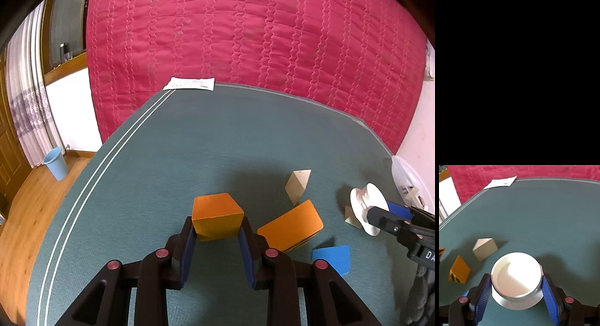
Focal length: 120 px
Checking the beige prism at (485, 248) against the white round cup at (516, 275), the one with less depth is the white round cup.
Checking point (531, 216) against point (447, 275), the one with less depth is point (447, 275).
Checking point (528, 218) against point (452, 308), the one with less depth is point (452, 308).
Checking point (511, 275) against point (594, 263), the one with less depth is point (511, 275).
Seen from the camera, point (441, 187) lies at a depth of 132 cm.
From point (594, 263) to the white round cup at (516, 275) it is 12 cm.
